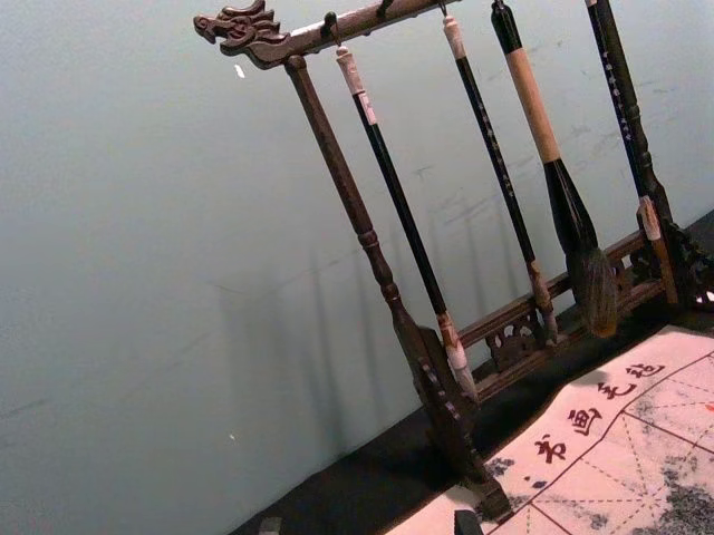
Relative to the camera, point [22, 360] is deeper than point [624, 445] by 8.4 cm.
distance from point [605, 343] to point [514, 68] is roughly 19.7 cm
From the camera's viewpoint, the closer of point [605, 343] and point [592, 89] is point [605, 343].
